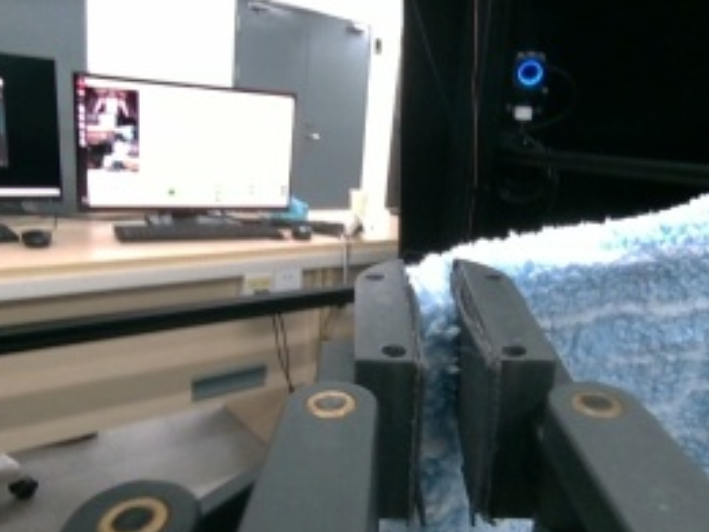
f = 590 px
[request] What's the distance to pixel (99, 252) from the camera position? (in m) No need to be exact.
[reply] Somewhere near 1.37 metres.
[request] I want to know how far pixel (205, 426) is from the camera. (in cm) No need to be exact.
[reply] Depth: 206 centimetres.
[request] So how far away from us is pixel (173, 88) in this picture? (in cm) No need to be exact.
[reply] Depth: 163 centimetres.
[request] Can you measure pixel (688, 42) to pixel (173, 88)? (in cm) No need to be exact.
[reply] I'd say 125 centimetres.
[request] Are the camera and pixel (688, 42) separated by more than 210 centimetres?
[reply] no
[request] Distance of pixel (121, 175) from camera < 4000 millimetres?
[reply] yes
